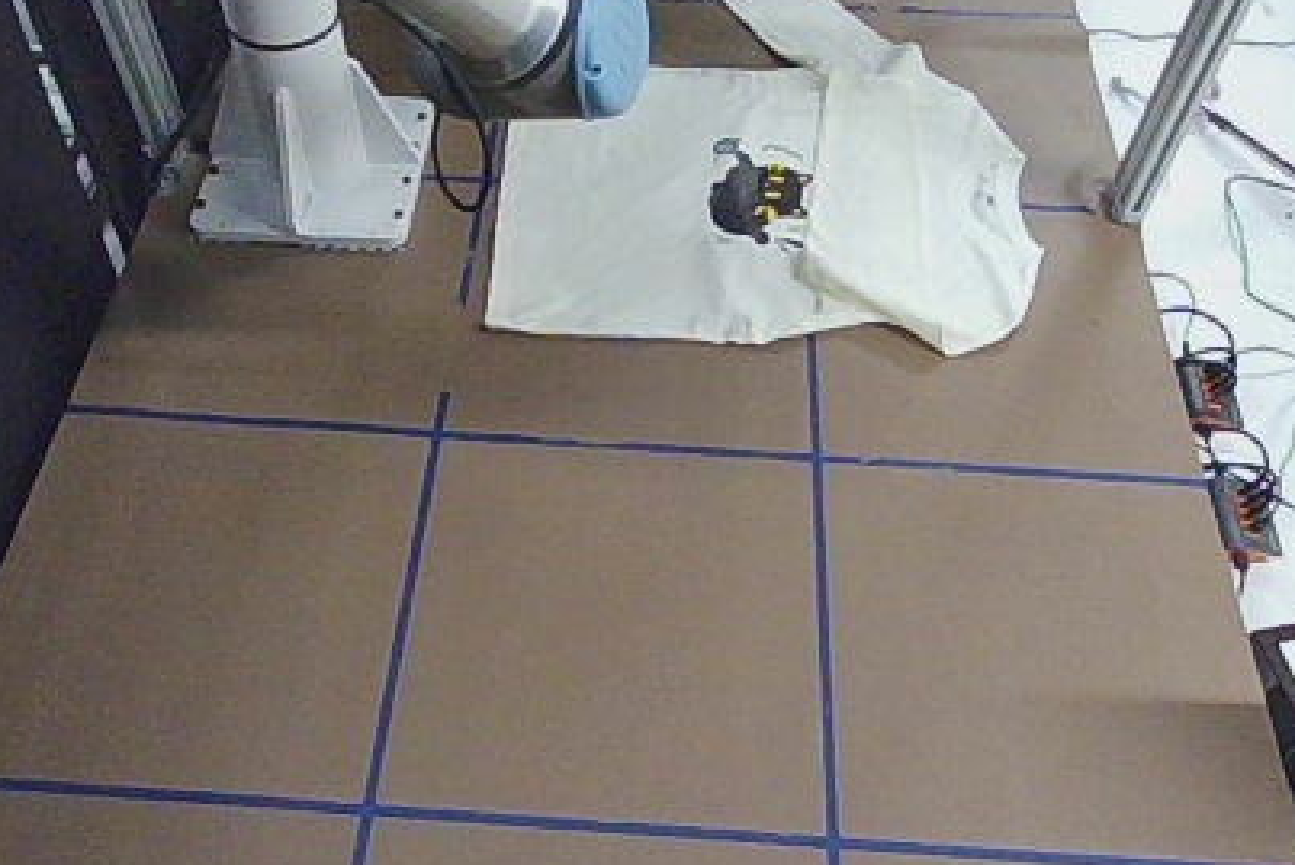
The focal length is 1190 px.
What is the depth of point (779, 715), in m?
1.070
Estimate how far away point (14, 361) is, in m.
1.243
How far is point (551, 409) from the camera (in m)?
1.272
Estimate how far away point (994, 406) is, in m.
1.280
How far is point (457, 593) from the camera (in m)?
1.144
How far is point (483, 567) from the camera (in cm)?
115.9
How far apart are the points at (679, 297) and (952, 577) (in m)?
0.445
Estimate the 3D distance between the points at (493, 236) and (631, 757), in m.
0.668
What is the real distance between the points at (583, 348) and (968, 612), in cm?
49.6
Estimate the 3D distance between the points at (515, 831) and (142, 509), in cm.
50.7
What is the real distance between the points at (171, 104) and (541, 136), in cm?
44.8
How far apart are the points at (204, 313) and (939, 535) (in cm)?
84.2
